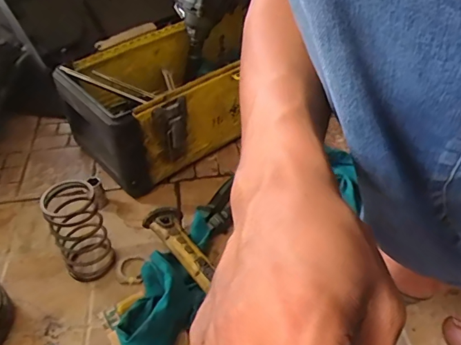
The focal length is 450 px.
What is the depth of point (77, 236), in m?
0.45
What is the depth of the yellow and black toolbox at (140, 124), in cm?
62.8
